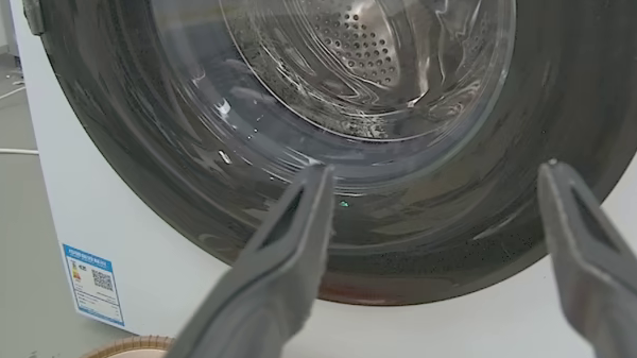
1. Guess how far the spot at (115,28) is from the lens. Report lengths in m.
0.480
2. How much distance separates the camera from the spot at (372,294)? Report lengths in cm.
47.4
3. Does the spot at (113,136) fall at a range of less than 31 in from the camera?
Yes.
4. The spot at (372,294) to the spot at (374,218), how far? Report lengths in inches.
2.8
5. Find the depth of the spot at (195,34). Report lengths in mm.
495
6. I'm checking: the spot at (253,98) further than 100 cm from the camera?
No.
